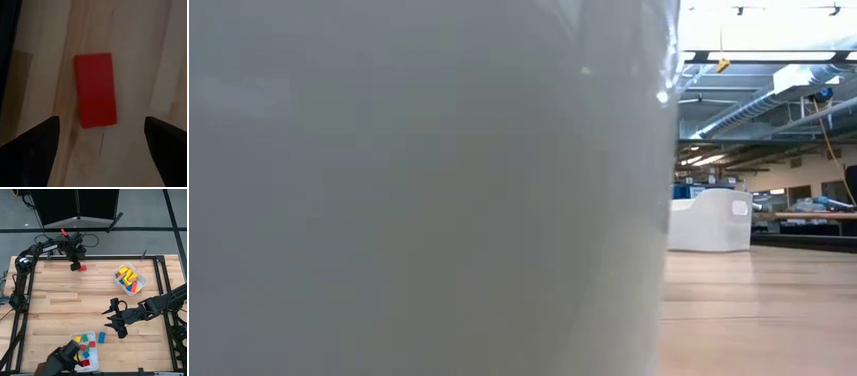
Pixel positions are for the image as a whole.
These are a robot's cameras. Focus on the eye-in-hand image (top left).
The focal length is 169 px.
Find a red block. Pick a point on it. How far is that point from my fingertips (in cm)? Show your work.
Where the fingertips would meet: pixel (104, 124), depth: about 11.0 cm
Red block: pixel (95, 89), depth: about 13.6 cm
Forward = object depth - fingertip depth = 13.6 - 11.0 = 2.6 cm
Right of the fingertips: about -0.5 cm
Down from the fingertips: about -2.4 cm
Distance = sqrt(forward^2 + right^2 + down^2) = sqrt(2.6^2 + (-0.5)^2 + (-2.4)^2) = 3.6 cm
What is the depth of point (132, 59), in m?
0.155
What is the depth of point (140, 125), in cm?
16.1
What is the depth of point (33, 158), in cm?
6.6
